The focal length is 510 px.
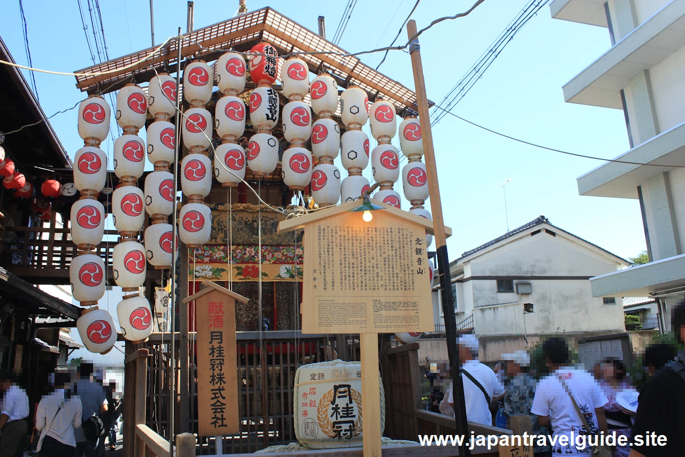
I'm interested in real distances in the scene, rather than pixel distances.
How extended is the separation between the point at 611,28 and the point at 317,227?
15.4 metres

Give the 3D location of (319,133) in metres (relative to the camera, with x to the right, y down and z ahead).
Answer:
(-0.43, -1.80, 9.64)

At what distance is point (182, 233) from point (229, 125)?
6.96 feet

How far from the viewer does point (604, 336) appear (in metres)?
15.8

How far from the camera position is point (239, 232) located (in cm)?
1095

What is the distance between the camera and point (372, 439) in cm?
438

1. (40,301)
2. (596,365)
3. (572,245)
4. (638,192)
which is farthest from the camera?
(572,245)

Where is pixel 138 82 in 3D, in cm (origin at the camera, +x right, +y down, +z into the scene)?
(-397, -284, 995)

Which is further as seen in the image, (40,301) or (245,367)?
(40,301)

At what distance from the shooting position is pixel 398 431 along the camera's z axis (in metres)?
7.23

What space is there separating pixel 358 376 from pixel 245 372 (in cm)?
224

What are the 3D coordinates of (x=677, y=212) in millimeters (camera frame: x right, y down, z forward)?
(9585, -444, 14586)

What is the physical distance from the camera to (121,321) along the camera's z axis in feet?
27.2

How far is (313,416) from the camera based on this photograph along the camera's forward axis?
5.63m

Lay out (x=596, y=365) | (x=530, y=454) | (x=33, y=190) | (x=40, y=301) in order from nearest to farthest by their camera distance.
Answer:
(x=530, y=454)
(x=596, y=365)
(x=40, y=301)
(x=33, y=190)

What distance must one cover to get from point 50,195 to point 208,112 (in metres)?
5.16

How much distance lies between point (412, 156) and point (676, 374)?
7.73 m

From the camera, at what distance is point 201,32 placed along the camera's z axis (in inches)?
385

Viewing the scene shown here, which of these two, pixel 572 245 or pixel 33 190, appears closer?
pixel 33 190

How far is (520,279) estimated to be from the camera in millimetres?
24656

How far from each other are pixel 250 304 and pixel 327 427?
6.31m

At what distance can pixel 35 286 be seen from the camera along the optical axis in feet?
30.4

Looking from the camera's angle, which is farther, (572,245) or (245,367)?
(572,245)
